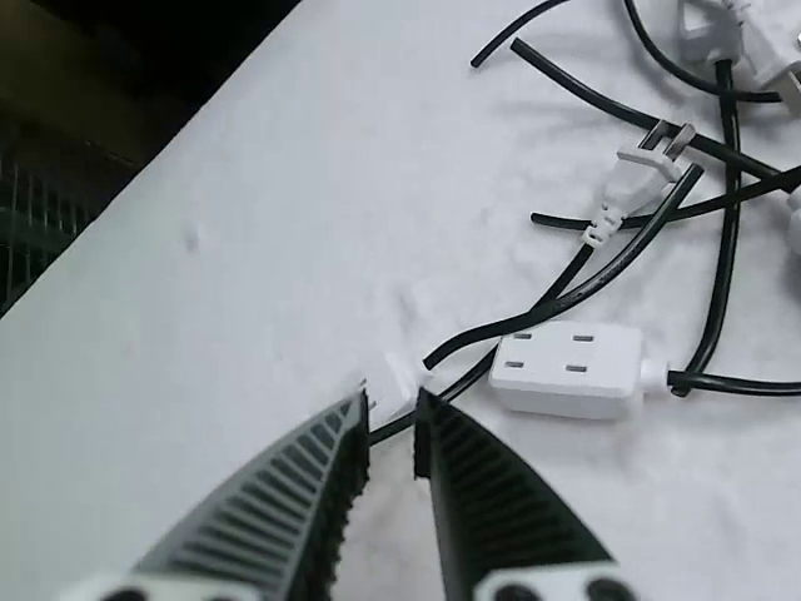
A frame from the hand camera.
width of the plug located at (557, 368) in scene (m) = 0.03
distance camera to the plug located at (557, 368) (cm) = 19
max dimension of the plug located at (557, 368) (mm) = 55
